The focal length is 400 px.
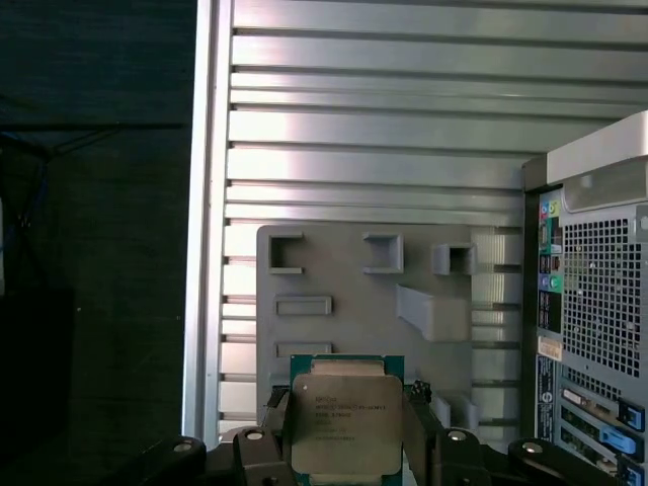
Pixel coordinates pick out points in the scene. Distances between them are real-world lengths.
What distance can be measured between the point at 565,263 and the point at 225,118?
355mm

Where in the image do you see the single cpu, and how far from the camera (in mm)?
(345,420), 153 mm

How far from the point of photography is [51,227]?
1.243 metres

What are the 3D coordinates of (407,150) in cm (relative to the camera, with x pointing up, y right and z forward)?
(10.2, 8.8, 41.6)

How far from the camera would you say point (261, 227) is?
1.330 ft

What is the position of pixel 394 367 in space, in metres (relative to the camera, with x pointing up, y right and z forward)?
(-0.050, 0.030, 0.171)

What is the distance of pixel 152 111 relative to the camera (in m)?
1.256

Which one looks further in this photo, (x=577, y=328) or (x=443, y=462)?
(x=577, y=328)

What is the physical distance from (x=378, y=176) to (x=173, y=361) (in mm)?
1051

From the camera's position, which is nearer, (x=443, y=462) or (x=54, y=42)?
(x=443, y=462)

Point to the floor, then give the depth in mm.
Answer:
(101, 253), 1240 mm

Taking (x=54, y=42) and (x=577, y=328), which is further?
(x=54, y=42)

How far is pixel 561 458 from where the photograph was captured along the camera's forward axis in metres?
0.103

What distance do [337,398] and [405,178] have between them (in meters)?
0.303

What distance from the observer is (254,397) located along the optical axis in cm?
40.8

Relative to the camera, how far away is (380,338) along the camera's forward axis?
405 mm

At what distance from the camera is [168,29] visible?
1.259 meters

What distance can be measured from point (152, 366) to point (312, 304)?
3.363 ft

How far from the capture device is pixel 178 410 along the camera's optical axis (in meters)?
1.223
